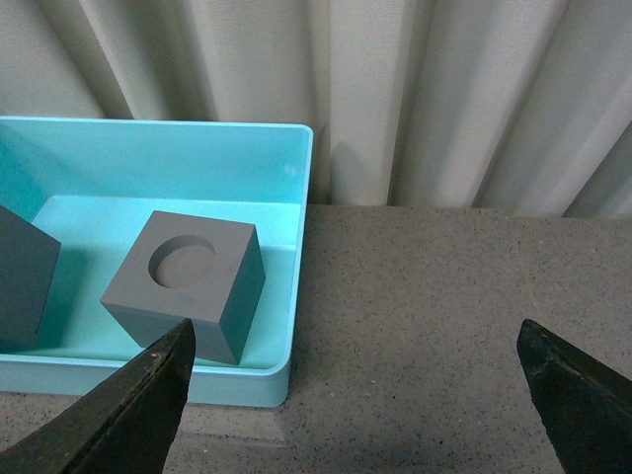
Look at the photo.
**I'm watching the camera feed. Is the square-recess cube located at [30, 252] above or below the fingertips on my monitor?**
above

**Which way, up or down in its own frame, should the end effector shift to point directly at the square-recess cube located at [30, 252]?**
down

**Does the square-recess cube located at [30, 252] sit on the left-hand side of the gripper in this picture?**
yes

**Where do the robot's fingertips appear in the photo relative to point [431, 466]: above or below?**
above

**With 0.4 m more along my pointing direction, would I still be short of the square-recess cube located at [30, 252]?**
no

